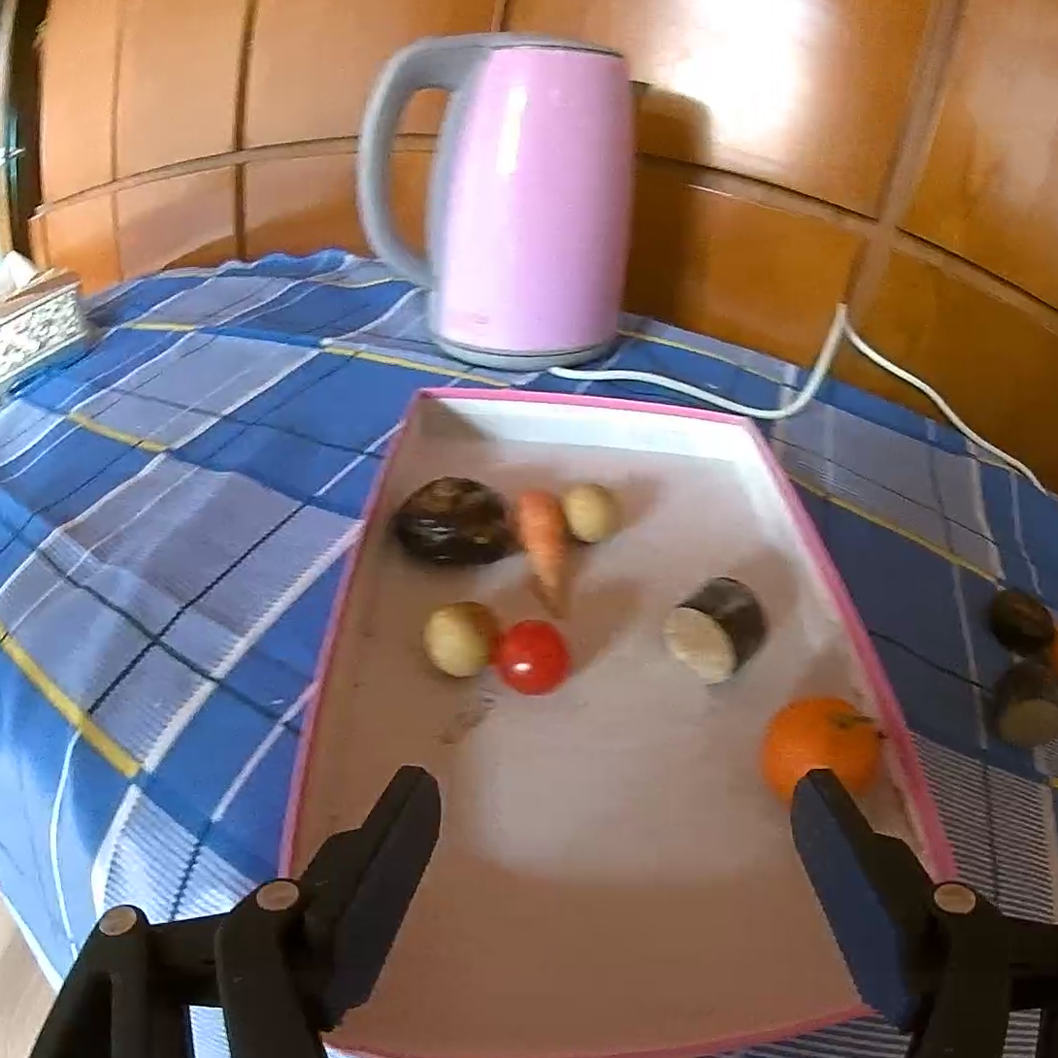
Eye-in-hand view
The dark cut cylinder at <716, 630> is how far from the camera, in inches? 8.1 in.
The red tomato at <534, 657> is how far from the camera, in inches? 7.6 in.
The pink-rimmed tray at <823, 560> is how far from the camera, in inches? 9.7 in.
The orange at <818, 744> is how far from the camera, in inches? 6.8 in.
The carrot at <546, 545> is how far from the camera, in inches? 9.6 in.
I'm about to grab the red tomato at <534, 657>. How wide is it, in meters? 0.025 m.
